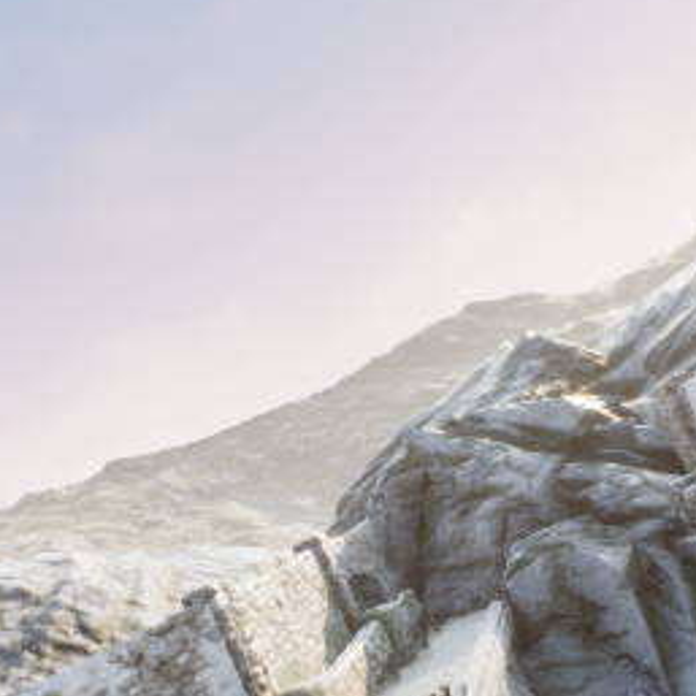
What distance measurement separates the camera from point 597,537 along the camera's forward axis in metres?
18.9

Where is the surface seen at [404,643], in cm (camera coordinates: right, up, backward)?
(128, -675, -1880)

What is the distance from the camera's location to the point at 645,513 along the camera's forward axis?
62.3ft

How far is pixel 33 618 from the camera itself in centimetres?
2047

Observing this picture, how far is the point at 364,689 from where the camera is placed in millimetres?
15561

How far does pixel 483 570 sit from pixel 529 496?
2.10m

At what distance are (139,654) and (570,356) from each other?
69.6 ft

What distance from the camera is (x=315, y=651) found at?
16.5m

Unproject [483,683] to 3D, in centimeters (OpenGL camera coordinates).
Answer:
(217, -543, -1326)

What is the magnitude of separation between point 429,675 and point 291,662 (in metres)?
2.60

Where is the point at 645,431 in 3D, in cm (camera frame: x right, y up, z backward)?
(740, -226, -2173)

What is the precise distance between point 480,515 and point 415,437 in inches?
148

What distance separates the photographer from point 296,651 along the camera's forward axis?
1563 centimetres

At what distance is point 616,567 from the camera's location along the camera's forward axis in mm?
17801

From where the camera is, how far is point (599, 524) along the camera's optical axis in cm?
1935

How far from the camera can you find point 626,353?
3121cm

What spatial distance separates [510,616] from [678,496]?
439 cm
